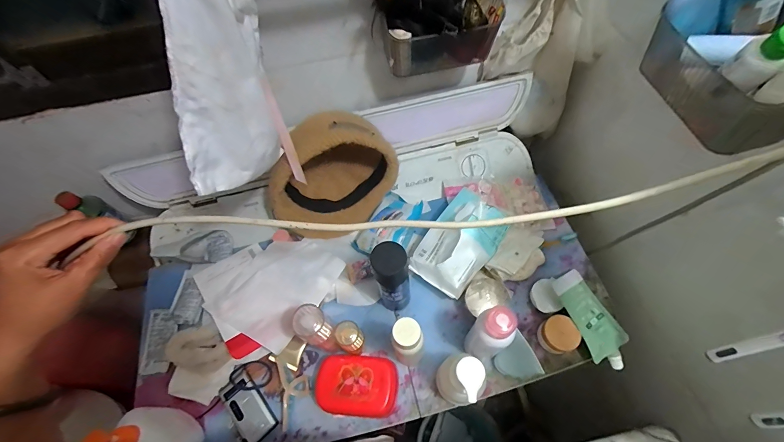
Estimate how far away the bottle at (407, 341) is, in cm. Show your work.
Edge pixels: (408, 317), (408, 366)
Actual span ≈ 7.3 cm
Span in pixels = 366 − 317 = 49 px
Focal length ≈ 340 px
Depth = focal length × actual span ÷ span in pixels = 340 × 7.3 ÷ 49 = 50.7 cm
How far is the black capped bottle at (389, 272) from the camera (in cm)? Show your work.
Edge pixels: (383, 241), (403, 308)
Actual span ≈ 11.3 cm
Span in pixels = √((403 − 383)² + (308 − 241)²) = 70 px
Depth = focal length × actual span ÷ span in pixels = 340 × 11.3 ÷ 70 = 54.9 cm
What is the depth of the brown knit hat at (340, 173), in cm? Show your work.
Edge pixels: (270, 171), (398, 171)
Actual span ≈ 23.8 cm
Span in pixels = 398 − 270 = 128 px
Depth = focal length × actual span ÷ span in pixels = 340 × 23.8 ÷ 128 = 63.2 cm
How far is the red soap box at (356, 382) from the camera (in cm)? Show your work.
Edge pixels: (314, 386), (398, 386)
Actual span ≈ 13.3 cm
Span in pixels = 398 − 314 = 84 px
Depth = focal length × actual span ÷ span in pixels = 340 × 13.3 ÷ 84 = 53.8 cm
